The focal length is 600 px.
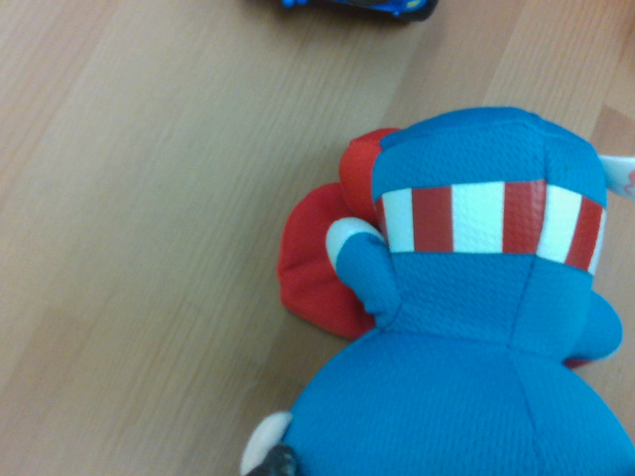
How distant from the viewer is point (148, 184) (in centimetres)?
21.8

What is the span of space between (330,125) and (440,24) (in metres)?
0.062

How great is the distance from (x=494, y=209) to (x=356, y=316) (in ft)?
0.247

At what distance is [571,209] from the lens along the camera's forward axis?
14.8 cm

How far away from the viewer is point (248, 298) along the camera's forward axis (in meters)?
0.216

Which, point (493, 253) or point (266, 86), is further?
point (266, 86)

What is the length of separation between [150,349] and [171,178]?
0.061m

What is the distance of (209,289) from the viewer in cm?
21.5

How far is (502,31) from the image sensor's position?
0.244m

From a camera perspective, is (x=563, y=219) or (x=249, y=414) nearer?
(x=563, y=219)

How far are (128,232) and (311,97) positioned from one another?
83 millimetres

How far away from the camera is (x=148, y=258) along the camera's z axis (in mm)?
214

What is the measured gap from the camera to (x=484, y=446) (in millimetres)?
122

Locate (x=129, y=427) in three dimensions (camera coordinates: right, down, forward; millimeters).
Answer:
(-64, 66, 204)

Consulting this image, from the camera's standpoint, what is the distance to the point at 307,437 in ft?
0.474

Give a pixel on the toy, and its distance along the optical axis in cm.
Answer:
[466, 326], 15.0 cm

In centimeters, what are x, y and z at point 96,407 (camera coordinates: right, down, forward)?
(-7.4, 5.9, 20.3)
